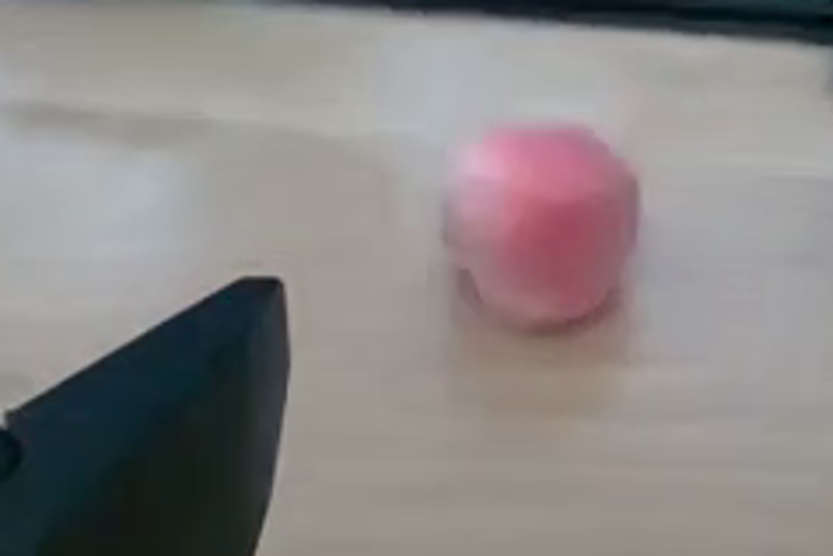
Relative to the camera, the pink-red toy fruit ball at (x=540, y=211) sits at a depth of 16.3 cm.
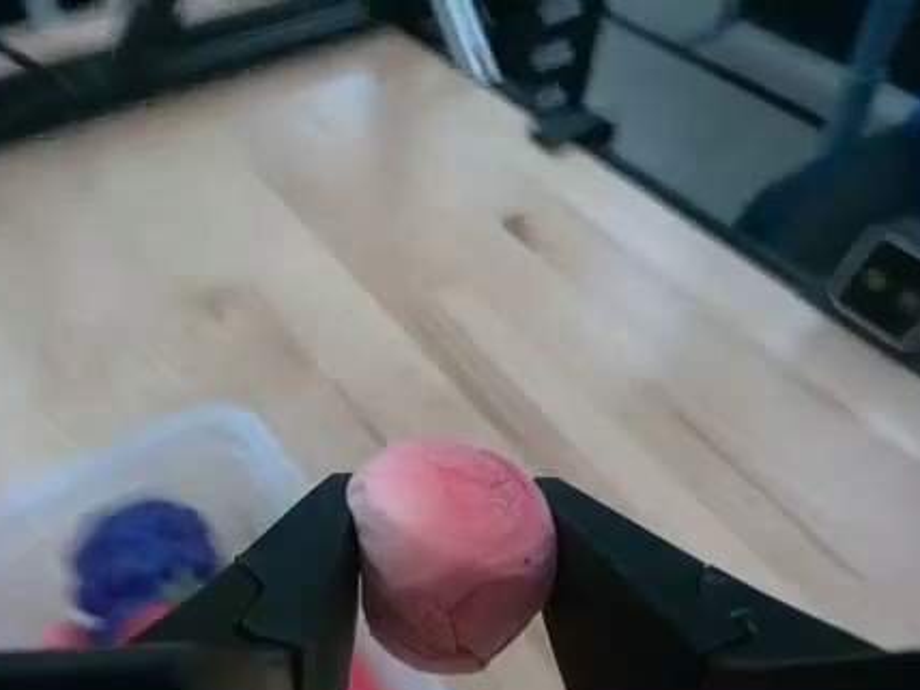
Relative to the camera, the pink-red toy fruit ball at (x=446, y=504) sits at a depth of 8.8 cm.
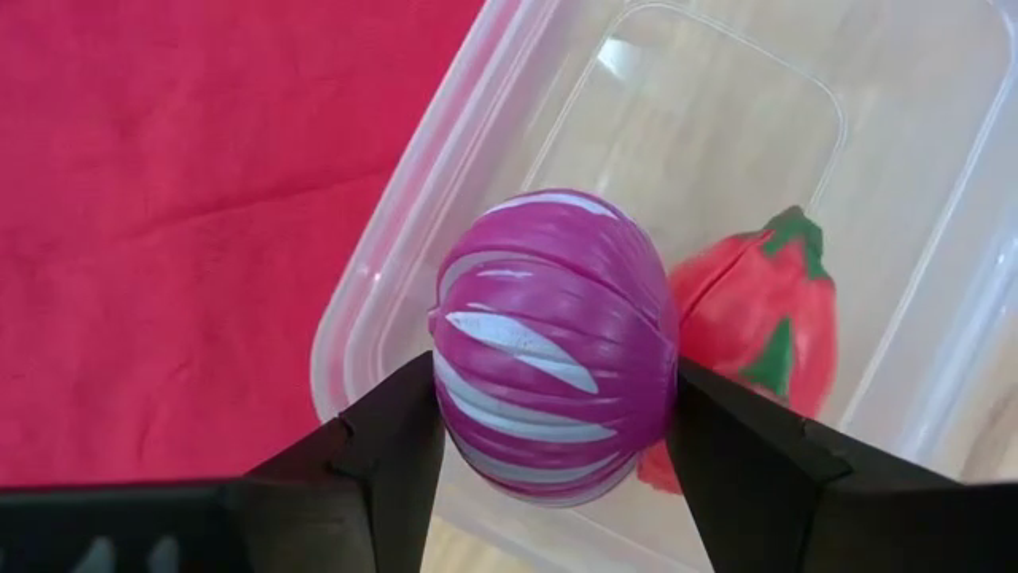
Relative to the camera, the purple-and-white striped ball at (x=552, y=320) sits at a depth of 7.3 cm.
